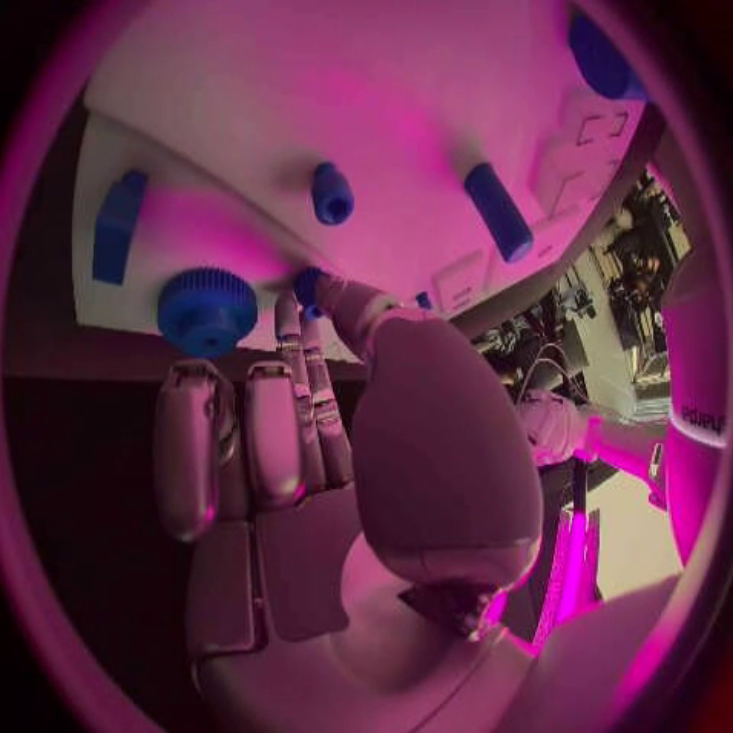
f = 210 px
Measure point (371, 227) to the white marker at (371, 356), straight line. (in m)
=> This photo doesn't show any white marker.
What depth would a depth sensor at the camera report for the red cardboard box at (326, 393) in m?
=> No red cardboard box in view, so I can't say.
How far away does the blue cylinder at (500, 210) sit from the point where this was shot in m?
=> 0.068 m
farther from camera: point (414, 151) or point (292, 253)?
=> point (292, 253)
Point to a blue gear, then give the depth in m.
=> (206, 310), 0.088 m
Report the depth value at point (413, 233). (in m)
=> 0.110 m
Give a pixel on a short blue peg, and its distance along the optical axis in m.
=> (330, 192), 0.054 m
